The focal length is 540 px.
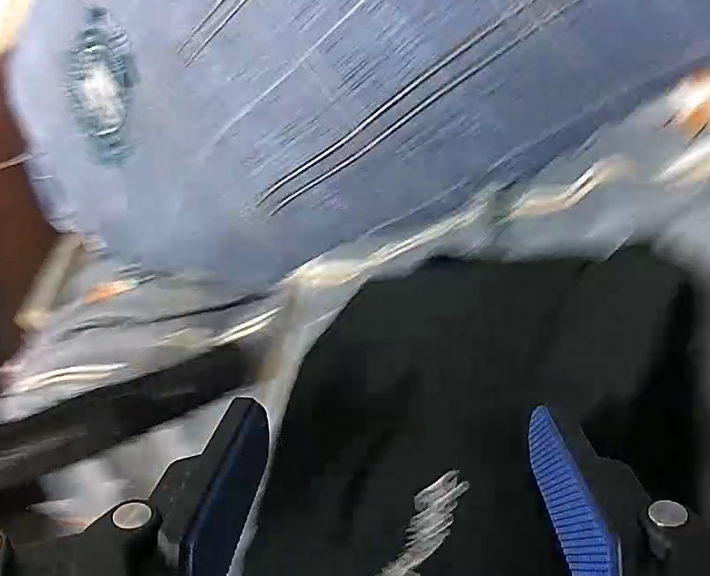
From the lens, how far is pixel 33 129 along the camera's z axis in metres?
0.62

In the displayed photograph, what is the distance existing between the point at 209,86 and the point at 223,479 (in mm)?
414

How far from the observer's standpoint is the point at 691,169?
0.23 metres

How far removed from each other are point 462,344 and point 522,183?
201 millimetres

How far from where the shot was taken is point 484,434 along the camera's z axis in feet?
0.55

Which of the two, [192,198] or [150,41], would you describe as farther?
[192,198]

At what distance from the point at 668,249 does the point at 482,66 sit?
18.3cm

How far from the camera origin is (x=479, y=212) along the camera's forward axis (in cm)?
37.3

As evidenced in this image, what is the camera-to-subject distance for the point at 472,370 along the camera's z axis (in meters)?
0.19

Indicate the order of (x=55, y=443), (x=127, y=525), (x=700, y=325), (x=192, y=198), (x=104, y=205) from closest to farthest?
(x=127, y=525)
(x=55, y=443)
(x=700, y=325)
(x=192, y=198)
(x=104, y=205)

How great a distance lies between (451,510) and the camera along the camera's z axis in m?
0.16

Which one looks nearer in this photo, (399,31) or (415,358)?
(415,358)

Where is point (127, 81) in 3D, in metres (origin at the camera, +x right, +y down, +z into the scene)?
(-0.230, -0.202, 0.480)

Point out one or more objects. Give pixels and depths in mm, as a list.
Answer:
- pants (470, 364): 192 mm

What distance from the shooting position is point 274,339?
440mm

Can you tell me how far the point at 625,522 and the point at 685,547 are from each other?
1.2cm

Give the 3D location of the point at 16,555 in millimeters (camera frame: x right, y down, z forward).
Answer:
(-57, 45, 70)

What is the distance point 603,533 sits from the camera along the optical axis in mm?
74
